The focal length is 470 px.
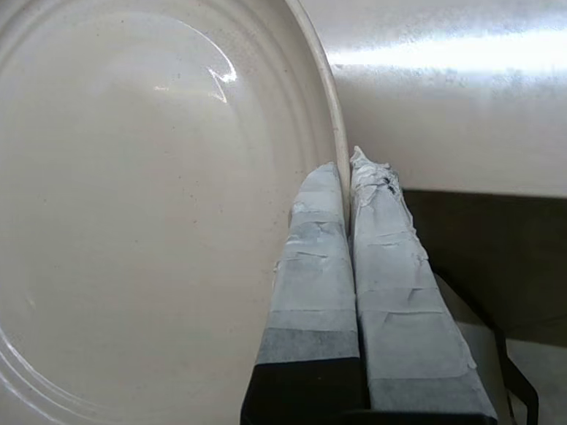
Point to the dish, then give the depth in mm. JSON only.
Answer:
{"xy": [101, 191], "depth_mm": 182}

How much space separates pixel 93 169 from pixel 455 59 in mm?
169

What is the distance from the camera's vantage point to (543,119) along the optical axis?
0.20 metres

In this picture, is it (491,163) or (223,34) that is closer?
(223,34)

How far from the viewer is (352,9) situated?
0.24m

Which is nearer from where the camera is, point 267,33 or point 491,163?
point 267,33

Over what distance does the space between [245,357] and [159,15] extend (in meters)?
0.12

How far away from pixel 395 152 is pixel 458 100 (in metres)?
0.04

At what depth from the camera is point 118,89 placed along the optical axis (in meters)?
0.18

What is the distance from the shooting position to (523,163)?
0.678 ft

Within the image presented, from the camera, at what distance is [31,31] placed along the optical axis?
18.3 centimetres

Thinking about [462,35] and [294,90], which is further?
[462,35]

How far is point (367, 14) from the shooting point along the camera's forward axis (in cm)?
23.4

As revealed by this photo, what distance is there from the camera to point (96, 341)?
0.18 m

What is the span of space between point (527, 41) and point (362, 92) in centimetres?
8.0

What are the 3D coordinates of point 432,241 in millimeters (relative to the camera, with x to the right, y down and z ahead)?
(363, 70, 1115)

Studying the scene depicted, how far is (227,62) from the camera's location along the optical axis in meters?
0.16

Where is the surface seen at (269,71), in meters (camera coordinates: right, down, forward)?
(-0.004, -0.047, 0.154)
